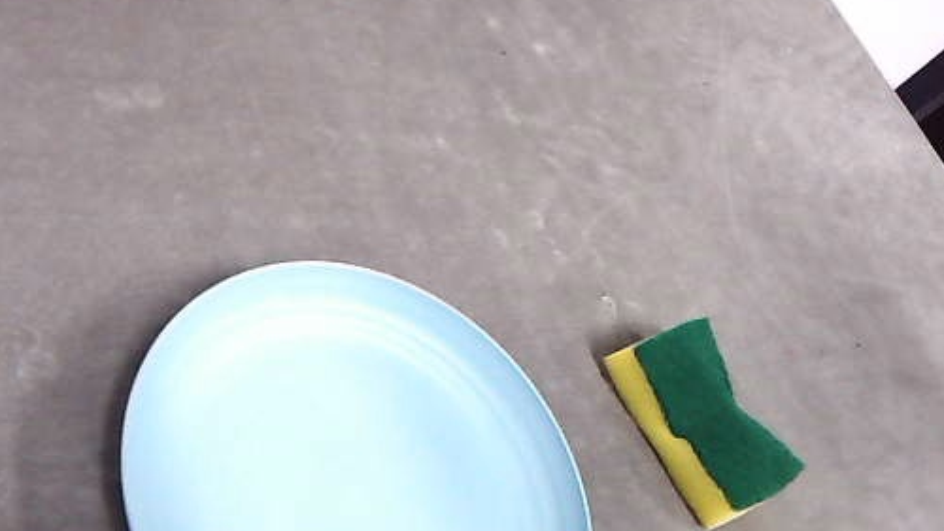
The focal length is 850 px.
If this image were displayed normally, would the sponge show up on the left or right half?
right
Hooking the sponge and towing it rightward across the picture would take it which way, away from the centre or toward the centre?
away from the centre
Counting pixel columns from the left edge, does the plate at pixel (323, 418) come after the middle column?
no
